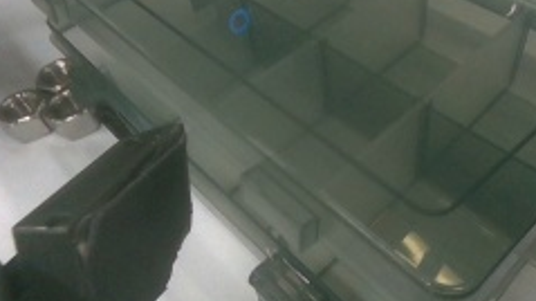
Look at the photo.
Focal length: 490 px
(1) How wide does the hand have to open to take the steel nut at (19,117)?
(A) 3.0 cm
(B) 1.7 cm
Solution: B
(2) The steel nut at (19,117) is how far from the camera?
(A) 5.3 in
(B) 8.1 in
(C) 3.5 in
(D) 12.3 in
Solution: B
